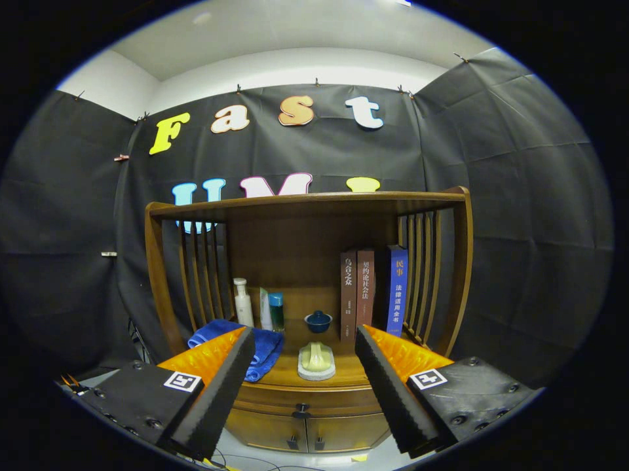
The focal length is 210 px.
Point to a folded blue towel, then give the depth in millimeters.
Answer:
(266, 350), 366 millimeters

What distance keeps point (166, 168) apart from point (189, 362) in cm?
129.5

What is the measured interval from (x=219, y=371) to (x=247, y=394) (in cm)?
38.3

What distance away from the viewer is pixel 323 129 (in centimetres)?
99.3

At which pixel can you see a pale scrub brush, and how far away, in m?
[316,361], 0.343 m

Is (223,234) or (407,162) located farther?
(407,162)

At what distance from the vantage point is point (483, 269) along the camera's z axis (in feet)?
2.203

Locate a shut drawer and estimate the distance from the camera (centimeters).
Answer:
[275,399], 29.8 centimeters

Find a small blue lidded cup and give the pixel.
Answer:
(318,321)

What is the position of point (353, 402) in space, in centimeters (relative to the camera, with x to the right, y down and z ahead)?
(8.3, 38.1, 29.4)

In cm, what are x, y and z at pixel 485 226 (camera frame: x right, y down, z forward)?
(70.3, -5.5, 67.6)

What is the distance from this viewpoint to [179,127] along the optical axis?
3.173ft

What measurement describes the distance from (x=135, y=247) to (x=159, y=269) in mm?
986

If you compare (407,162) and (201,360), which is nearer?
(201,360)

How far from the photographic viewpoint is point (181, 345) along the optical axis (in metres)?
0.327

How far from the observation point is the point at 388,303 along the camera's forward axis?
457 mm

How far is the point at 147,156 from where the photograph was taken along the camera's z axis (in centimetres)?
95.6

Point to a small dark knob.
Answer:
(301, 411)

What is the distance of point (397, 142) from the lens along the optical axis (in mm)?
988

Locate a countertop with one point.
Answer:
[341, 375]

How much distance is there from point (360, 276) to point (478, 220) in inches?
26.18

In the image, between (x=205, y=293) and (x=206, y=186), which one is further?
(x=206, y=186)

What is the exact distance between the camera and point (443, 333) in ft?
0.970
